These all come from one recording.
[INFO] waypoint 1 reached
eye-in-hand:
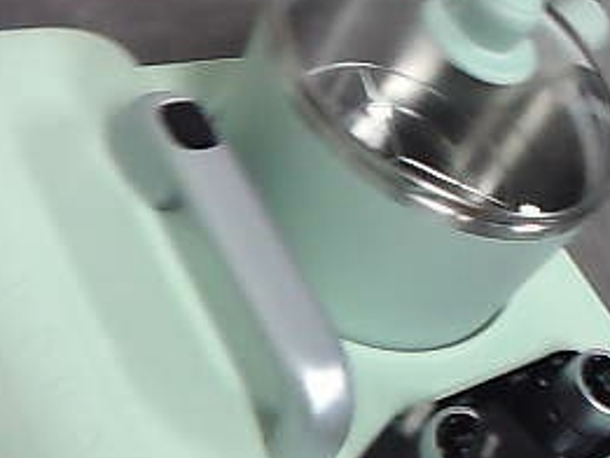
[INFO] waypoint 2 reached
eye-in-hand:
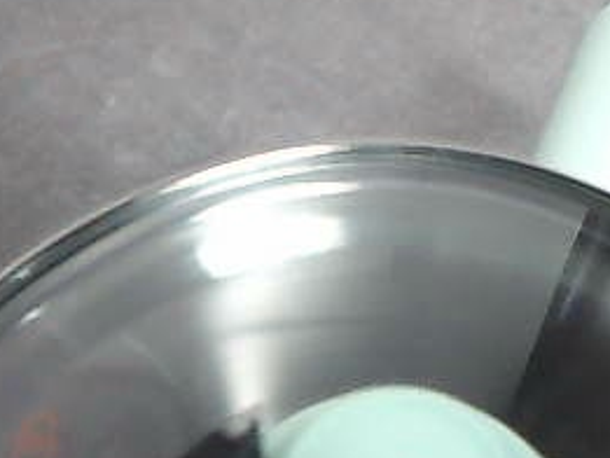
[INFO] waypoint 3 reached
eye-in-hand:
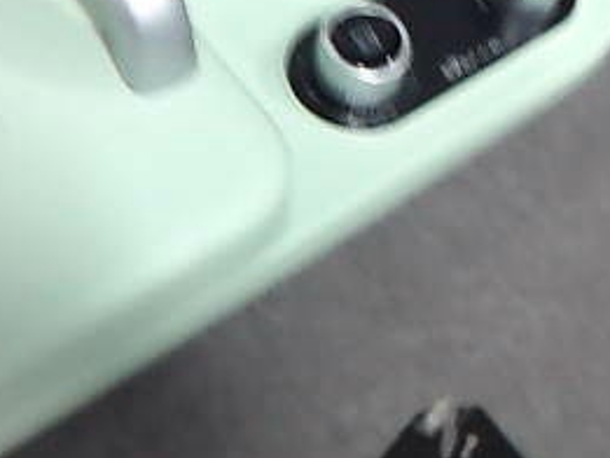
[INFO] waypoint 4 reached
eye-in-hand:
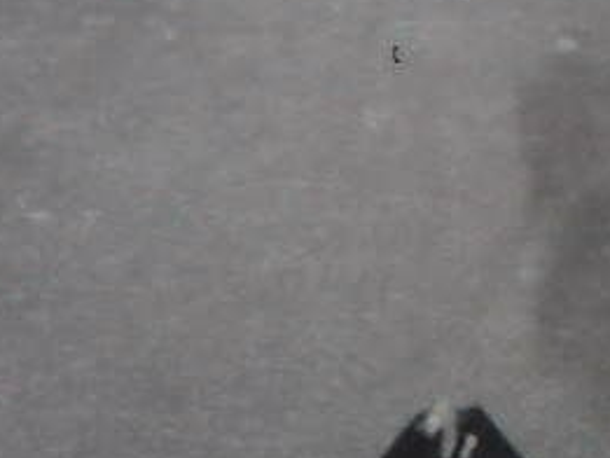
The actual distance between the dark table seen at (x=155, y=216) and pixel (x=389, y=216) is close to 7.8cm.
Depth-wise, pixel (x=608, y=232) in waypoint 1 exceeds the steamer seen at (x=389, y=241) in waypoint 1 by 23.9cm.
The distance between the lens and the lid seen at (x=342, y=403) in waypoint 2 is 12.4cm.
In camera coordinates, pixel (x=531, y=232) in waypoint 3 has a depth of 43.2cm.
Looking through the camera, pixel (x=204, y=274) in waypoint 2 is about 17.9cm away.
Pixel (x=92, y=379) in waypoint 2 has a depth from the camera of 17.1cm.
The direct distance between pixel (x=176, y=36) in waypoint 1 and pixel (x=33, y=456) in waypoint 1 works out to 30.8cm.
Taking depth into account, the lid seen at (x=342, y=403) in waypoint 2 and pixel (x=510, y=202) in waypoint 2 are 7.1cm apart.
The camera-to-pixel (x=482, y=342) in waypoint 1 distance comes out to 45.3cm.
